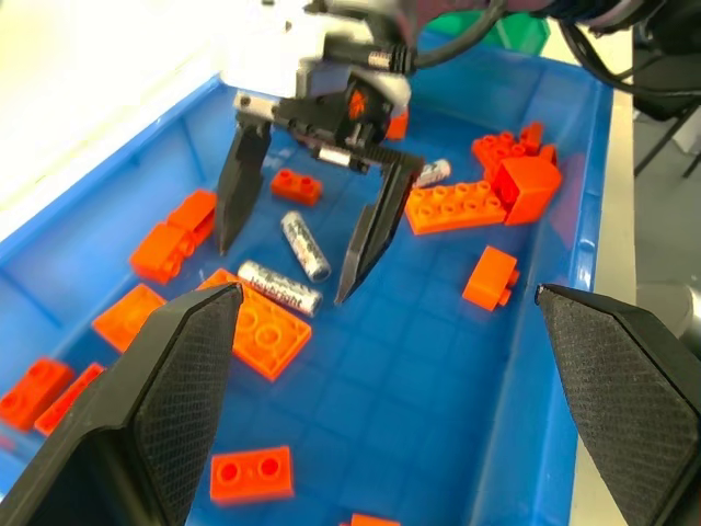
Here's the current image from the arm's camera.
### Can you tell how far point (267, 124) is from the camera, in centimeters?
Depth: 22.0 cm.

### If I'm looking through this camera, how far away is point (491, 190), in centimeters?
Point (491, 190) sits about 27.9 cm away.

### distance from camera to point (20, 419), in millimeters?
It's roughly 177 mm from the lens.

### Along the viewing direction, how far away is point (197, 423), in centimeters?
7.4 cm or so.

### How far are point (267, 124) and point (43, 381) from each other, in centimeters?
Roughly 15.8 cm in a straight line.

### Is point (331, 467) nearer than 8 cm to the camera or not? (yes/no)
No.

